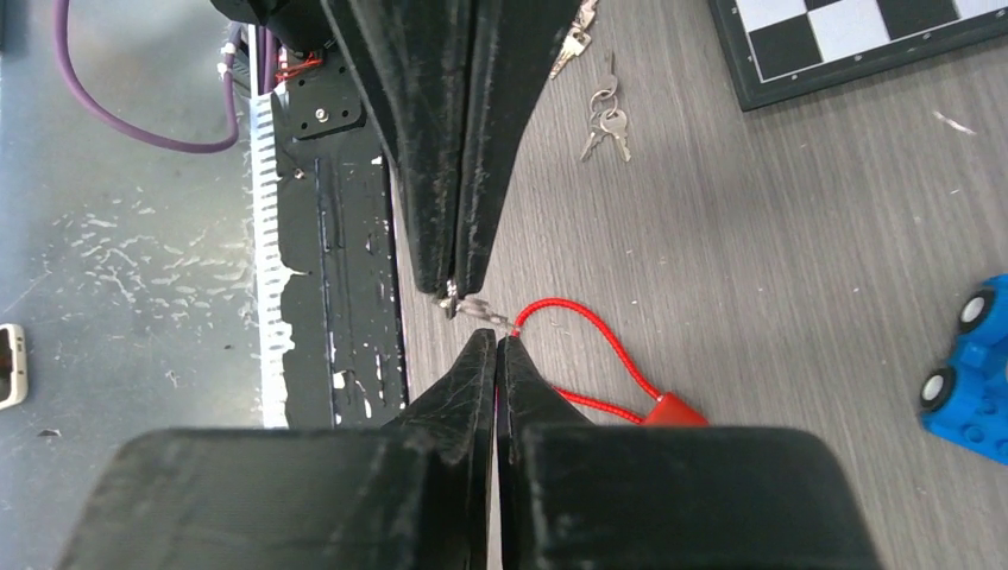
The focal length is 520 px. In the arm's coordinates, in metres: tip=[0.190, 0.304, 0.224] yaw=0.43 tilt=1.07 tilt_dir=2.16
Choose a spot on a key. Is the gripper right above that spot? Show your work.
Key: pixel (613, 121)
Spot straight below the gripper: (585, 362)
Error right in the picture ≈ 0.024 m
Error up in the picture ≈ 0.167 m
Picture right, in the arm's axes = (cos(yaw), sin(yaw)) = (cos(0.43), sin(0.43)) = (0.909, 0.417)
Picture up, in the arm's axes = (-sin(yaw), cos(yaw)) = (-0.417, 0.909)
Move = error right · picture right + error up · picture up = 0.024 · (0.909, 0.417) + 0.167 · (-0.417, 0.909) = (-0.048, 0.162) m
Goal = tip + move = (0.190, 0.304) + (-0.048, 0.162) = (0.142, 0.466) m
Length of the move = √((-0.048)² + 0.162²) = 0.169 m
Lined up (within 0.02 m)? 0.169 ≥ 0.02, so no
